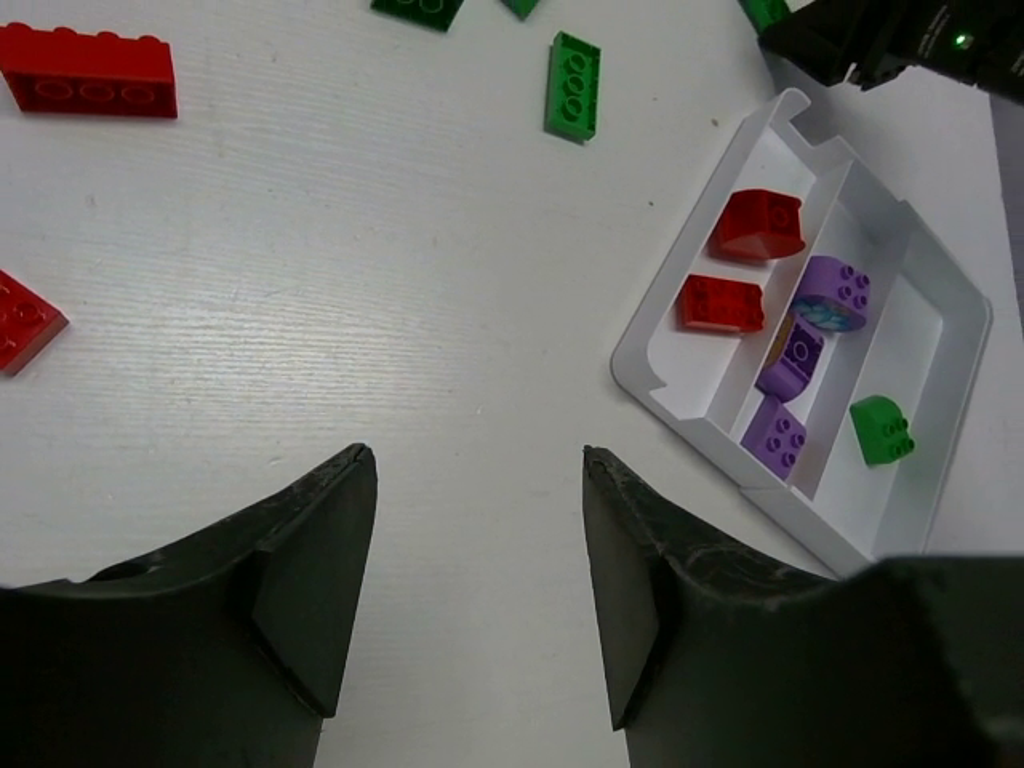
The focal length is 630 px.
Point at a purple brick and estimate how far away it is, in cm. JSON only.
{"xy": [776, 439], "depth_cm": 41.2}
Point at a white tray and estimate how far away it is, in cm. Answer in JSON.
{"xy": [855, 512], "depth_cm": 46.5}
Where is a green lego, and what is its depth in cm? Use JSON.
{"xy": [573, 72], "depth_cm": 40.3}
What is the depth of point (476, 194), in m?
0.371
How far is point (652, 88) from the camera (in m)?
0.442
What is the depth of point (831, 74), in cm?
44.9
